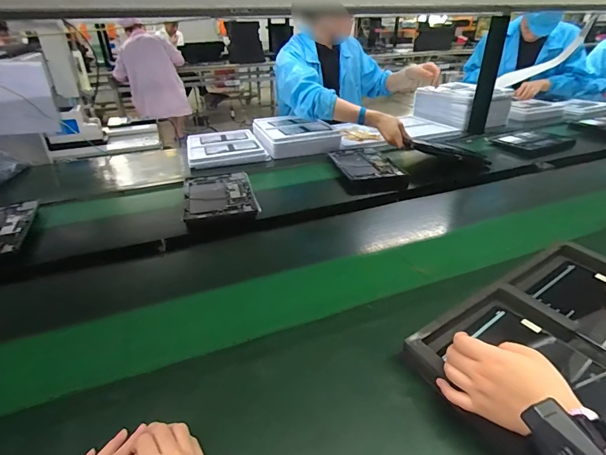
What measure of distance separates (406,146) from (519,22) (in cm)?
106.2

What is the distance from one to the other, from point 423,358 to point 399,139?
0.780 meters

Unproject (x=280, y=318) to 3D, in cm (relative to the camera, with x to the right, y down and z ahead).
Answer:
(-3.6, 14.4, 57.2)

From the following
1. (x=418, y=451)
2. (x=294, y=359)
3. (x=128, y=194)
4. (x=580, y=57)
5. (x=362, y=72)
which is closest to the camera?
(x=418, y=451)

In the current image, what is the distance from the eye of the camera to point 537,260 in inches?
24.52

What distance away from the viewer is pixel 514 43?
1.652 metres

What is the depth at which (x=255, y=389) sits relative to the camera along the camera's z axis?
0.443 meters

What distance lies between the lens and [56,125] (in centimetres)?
119.4

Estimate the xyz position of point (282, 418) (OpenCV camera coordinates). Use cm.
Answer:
(-2.5, 22.4, 42.6)

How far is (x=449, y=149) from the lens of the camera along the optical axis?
1.055 meters

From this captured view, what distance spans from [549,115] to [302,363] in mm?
1585

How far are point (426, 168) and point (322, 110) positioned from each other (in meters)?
0.392

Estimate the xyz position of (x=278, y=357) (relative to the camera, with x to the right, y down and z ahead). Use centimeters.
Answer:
(-3.3, 17.2, 48.0)

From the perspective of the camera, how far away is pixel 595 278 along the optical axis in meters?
0.618

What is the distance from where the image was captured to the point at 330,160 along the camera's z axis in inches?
43.26

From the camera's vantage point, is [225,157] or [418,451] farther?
[225,157]

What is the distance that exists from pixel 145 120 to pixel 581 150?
170.5cm

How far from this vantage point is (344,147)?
121.0 cm

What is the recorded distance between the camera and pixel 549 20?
144.0 centimetres

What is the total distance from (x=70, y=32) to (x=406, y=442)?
1607 mm

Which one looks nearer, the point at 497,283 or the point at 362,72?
the point at 497,283

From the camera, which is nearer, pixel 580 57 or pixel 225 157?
pixel 225 157

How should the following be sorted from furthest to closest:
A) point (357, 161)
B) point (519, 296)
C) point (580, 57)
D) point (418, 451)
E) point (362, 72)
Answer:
point (580, 57), point (362, 72), point (357, 161), point (519, 296), point (418, 451)
